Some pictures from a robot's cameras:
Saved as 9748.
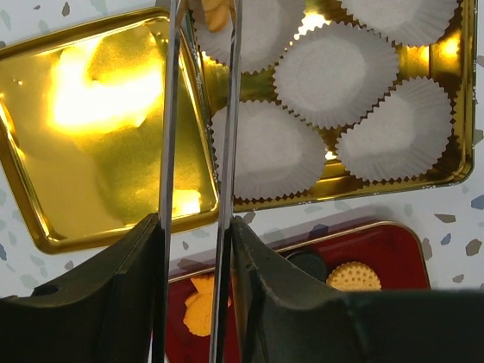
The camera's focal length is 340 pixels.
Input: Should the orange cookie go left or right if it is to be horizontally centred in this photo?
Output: Left.
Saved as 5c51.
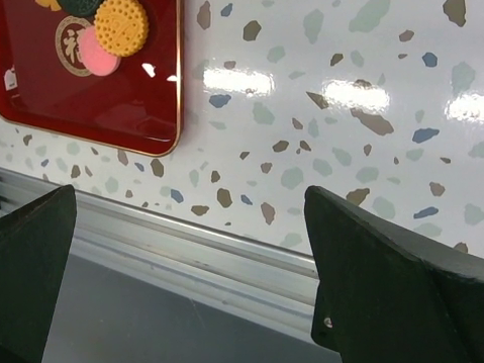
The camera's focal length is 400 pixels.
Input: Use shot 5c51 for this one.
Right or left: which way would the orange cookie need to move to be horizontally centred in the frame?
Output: Right.
